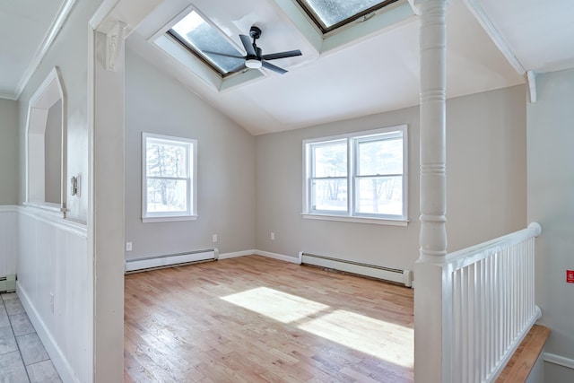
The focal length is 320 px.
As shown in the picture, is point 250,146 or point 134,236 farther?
point 250,146

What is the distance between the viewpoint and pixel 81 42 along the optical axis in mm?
1900

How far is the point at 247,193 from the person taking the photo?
6277mm

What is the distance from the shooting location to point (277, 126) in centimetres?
570

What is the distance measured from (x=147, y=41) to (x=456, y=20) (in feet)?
12.7

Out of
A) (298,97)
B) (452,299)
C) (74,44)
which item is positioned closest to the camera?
(452,299)

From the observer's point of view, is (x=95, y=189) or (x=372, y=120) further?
(x=372, y=120)

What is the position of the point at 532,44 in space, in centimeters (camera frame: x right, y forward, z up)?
(189, 247, 113)

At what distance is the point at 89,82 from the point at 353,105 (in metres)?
3.46

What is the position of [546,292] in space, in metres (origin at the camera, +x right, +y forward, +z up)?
(2.16, 2.68, -0.84)

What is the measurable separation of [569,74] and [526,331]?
2077mm

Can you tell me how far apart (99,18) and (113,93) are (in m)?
0.36

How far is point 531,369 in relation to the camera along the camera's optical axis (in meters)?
2.06

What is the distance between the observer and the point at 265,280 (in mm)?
4473

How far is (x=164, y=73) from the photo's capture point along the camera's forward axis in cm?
514

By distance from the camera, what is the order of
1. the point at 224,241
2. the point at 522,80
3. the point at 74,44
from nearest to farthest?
the point at 74,44, the point at 522,80, the point at 224,241

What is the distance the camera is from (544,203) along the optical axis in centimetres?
270

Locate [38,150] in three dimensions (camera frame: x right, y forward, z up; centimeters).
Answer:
(-266, 344, 44)

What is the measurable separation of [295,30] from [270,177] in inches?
118

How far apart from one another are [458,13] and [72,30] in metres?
2.90

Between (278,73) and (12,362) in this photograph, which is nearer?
(12,362)

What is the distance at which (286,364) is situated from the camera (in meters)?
2.28

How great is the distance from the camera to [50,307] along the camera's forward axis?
2.44 meters
